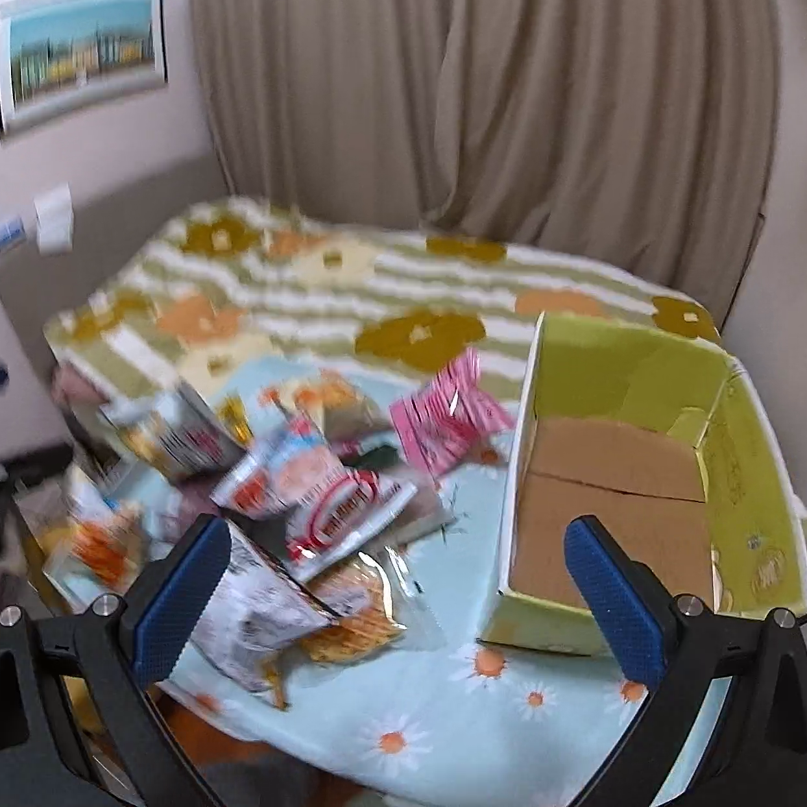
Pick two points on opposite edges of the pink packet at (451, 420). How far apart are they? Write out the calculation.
Actual span ≈ 7.8 cm
Endpoints: (427, 385), (471, 447)
Span in pixels = √((471 − 427)² + (447 − 385)²) = 76 px
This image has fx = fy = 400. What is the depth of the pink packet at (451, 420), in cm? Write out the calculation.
Depth = focal length × actual span / span in pixels = 400 × 7.8 / 76 = 41.1 cm
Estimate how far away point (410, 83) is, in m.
1.08
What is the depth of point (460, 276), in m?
1.13
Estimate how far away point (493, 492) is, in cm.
39.0
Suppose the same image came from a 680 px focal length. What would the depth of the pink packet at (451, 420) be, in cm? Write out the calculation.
Depth = focal length × actual span / span in pixels = 680 × 7.8 / 76 = 69.8 cm
